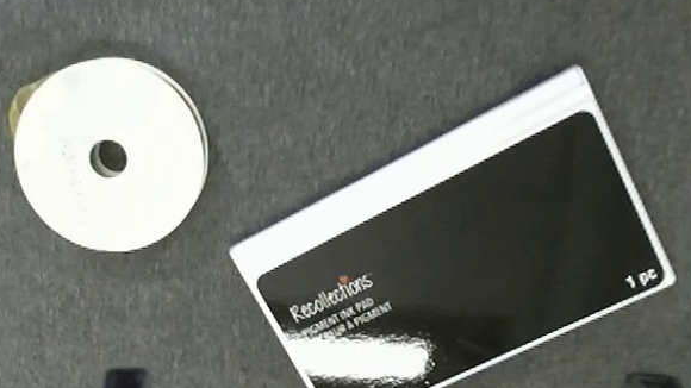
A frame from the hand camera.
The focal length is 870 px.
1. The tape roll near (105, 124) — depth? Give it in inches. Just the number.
17.6
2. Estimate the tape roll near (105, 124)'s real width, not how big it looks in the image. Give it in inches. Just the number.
4.0
